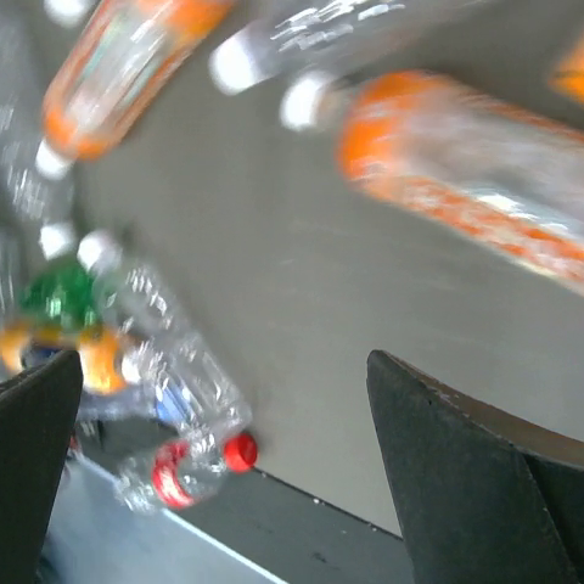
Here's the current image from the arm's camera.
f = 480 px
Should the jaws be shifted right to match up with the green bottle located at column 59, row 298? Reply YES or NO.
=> NO.
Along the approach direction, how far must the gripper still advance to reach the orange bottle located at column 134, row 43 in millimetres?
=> 233 millimetres.
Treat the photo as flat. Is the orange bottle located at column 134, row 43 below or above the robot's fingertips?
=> Above.
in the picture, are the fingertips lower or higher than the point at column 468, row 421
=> Higher.
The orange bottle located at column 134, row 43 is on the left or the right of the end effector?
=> Left.
